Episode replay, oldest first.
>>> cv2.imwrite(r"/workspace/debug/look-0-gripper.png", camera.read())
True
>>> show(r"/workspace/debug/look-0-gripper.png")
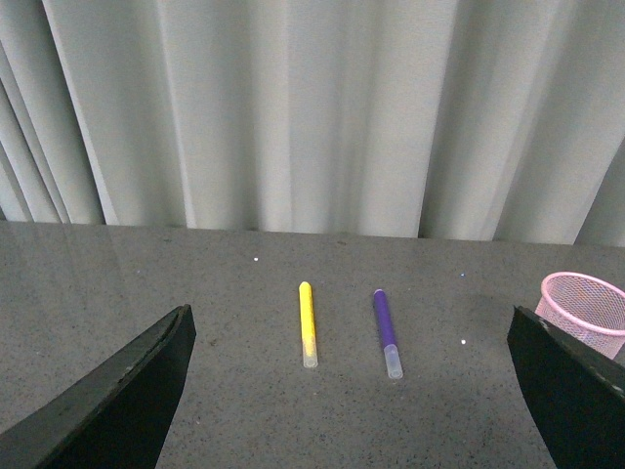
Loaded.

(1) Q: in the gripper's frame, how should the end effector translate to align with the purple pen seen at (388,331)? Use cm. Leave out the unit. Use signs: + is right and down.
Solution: (8.1, 25.1)
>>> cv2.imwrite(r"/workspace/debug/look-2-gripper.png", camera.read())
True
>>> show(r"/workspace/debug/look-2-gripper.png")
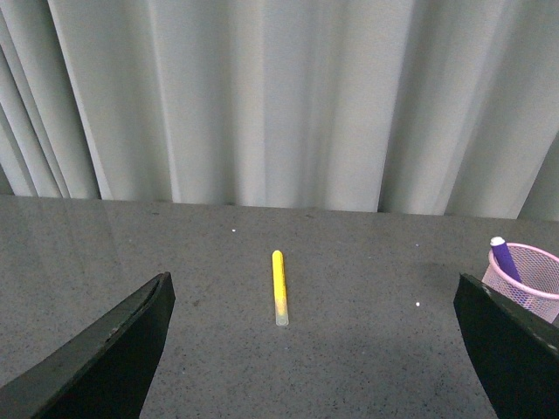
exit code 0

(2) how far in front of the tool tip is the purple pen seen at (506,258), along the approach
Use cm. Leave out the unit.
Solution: 24.1
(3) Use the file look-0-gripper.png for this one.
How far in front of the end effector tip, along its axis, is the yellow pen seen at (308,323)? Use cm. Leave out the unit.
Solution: 27.7
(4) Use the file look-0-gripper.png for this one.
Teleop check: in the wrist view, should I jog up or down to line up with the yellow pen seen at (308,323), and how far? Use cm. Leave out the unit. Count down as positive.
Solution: 25.0
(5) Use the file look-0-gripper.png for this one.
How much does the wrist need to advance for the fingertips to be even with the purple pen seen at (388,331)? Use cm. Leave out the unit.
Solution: 26.4
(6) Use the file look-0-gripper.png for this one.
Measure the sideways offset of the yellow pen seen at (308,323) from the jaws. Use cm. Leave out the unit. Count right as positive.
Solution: -1.3
